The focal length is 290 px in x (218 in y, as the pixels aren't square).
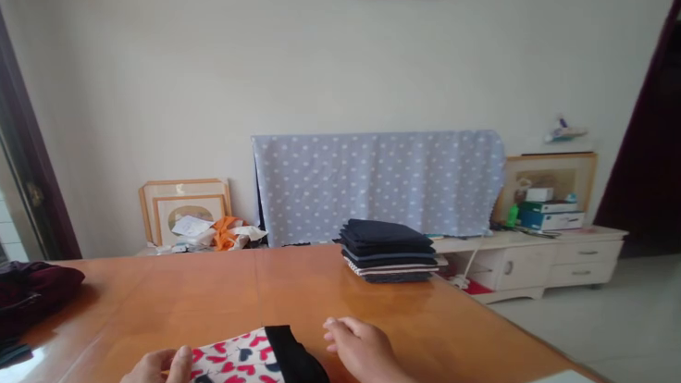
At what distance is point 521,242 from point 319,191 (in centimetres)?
126.5

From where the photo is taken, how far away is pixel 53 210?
1165 mm

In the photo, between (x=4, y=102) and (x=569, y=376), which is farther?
(x=4, y=102)

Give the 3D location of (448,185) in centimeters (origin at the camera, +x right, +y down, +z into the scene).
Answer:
(56.0, -2.7, 178.9)

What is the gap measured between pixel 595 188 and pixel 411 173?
1634 mm

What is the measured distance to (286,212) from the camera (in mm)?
1484

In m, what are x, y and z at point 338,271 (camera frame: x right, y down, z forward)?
(-0.008, 0.291, 0.795)

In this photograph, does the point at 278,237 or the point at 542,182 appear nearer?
the point at 278,237

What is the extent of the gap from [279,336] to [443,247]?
1468 millimetres

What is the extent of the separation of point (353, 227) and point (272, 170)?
767 millimetres

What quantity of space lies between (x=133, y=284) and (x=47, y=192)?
1024mm

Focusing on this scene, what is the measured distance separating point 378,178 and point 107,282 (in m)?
1.344

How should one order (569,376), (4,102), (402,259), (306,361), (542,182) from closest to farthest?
(306,361), (569,376), (402,259), (4,102), (542,182)

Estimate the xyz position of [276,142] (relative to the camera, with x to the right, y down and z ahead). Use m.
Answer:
(-0.306, -0.300, 1.394)

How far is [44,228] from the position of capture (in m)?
1.137

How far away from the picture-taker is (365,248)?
0.687 m

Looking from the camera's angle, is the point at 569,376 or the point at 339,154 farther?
the point at 339,154

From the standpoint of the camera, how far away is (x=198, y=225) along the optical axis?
1464 mm

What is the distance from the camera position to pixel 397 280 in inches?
28.47

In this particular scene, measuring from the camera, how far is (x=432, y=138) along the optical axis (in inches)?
66.63

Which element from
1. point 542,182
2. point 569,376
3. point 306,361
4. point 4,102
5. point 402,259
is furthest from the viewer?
point 542,182

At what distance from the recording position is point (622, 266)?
2.294m

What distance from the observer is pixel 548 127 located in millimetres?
2184
